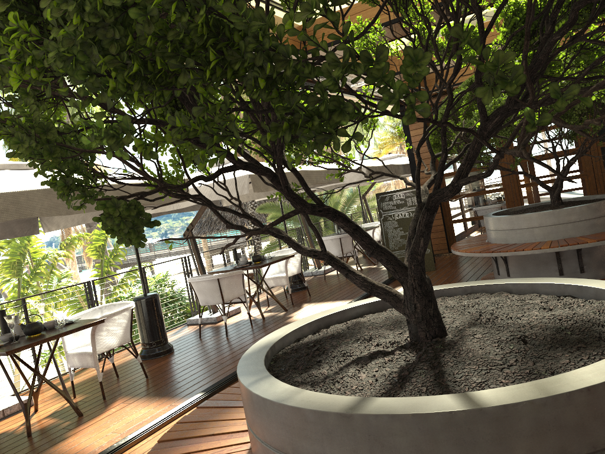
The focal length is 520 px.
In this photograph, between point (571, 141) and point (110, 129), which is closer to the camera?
point (110, 129)

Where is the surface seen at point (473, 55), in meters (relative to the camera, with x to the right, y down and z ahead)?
(0.96, -0.91, 2.95)

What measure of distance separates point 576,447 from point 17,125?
1.61 metres

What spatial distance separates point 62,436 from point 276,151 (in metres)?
3.49

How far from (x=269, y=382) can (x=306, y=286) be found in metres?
6.45

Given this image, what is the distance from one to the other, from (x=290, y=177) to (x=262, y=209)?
10396mm

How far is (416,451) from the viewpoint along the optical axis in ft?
4.29

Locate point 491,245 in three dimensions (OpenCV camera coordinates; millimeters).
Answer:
(2269, 343, 6278)

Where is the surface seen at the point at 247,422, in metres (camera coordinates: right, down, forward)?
(-0.20, 0.74, 1.89)

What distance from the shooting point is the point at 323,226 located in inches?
594

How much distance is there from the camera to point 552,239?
5.82 metres

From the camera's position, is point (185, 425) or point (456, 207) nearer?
point (185, 425)

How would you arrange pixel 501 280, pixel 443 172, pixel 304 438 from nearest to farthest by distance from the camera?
pixel 304 438
pixel 443 172
pixel 501 280

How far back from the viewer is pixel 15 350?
3991 mm

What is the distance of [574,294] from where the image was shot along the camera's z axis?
7.55ft

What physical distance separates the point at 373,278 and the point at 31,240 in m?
6.75

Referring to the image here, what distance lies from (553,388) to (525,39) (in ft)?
2.79

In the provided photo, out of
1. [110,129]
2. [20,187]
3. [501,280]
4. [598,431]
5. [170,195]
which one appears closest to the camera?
[110,129]

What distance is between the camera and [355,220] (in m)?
16.7

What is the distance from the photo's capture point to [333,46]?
5449mm

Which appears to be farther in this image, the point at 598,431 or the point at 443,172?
the point at 443,172

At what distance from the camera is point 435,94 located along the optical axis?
31.5 feet

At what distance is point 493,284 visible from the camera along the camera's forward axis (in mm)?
2622
